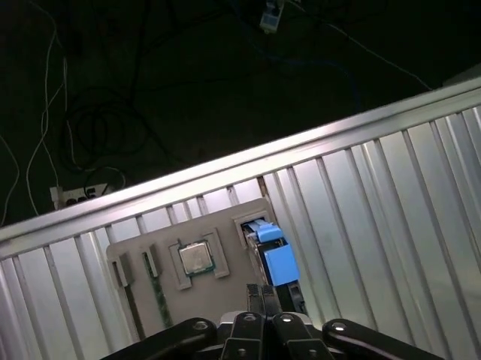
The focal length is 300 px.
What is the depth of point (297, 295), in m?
0.22
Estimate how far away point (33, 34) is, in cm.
119.2
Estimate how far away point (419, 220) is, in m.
0.38
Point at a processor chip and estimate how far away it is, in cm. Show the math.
Position in the image: (196, 256)
Endpoints: (192, 244), (200, 272)
Apparent size = sqrt((200 - 192)^2 + (272 - 244)^2) = 29 px
Physical size ≈ 3.5 cm
Distance = focal length * physical size / apparent size = 300 * 3.5 / 29 = 36.2 cm
